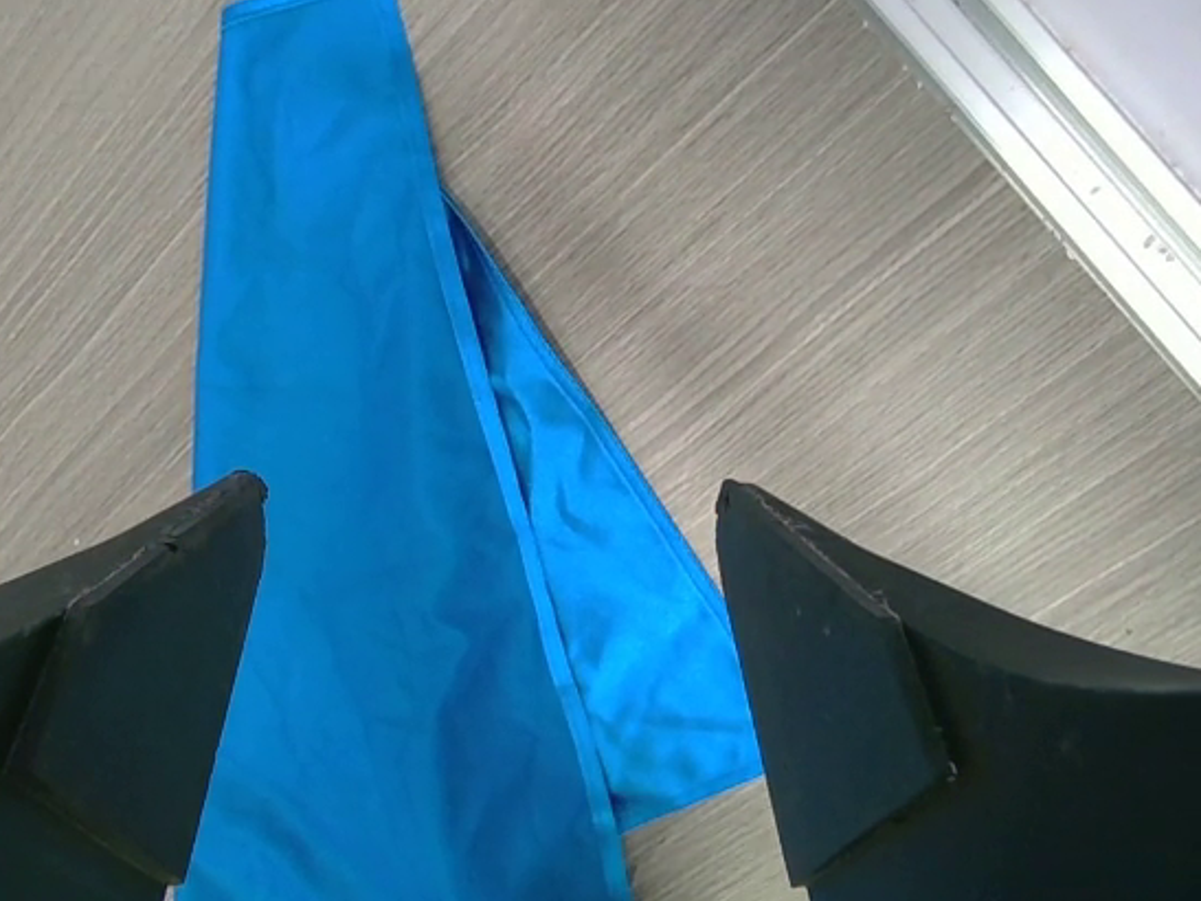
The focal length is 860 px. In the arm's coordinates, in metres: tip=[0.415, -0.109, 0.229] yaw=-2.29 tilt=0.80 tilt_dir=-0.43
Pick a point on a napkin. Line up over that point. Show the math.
Napkin: at (323, 374)
Spot straight below the gripper: (639, 384)
Error right in the picture ≈ -0.139 m
Error up in the picture ≈ -0.001 m
Picture right, in the arm's axes = (cos(yaw), sin(yaw)) = (cos(-2.29), sin(-2.29)) = (-0.659, -0.752)
Picture up, in the arm's axes = (-sin(yaw), cos(yaw)) = (0.752, -0.659)
Move = error right × picture right + error up × picture up = -0.139 × (-0.659, -0.752) + (-0.001) × (0.752, -0.659) = (0.091, 0.105) m
New position = tip + move = (0.415, -0.109) + (0.091, 0.105) = (0.506, -0.004) m
Distance to move = √(0.091² + 0.105²) = 0.139 m
Lined up already (within 0.02 m)? 0.139 ≥ 0.02, so no
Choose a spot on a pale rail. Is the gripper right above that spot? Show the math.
Pale rail: at (982, 23)
Spot straight below the gripper: (639, 384)
Error right in the picture ≈ 0.121 m
Error up in the picture ≈ 0.137 m
Picture right, in the arm's axes = (cos(yaw), sin(yaw)) = (cos(-2.29), sin(-2.29)) = (-0.659, -0.752)
Picture up, in the arm's axes = (-sin(yaw), cos(yaw)) = (0.752, -0.659)
Move = error right × picture right + error up × picture up = 0.121 × (-0.659, -0.752) + 0.137 × (0.752, -0.659) = (0.023, -0.181) m
New position = tip + move = (0.415, -0.109) + (0.023, -0.181) = (0.438, -0.290) m
Distance to move = √(0.023² + (-0.181)²) = 0.182 m
Lined up (within 0.02 m)? 0.182 ≥ 0.02, so no
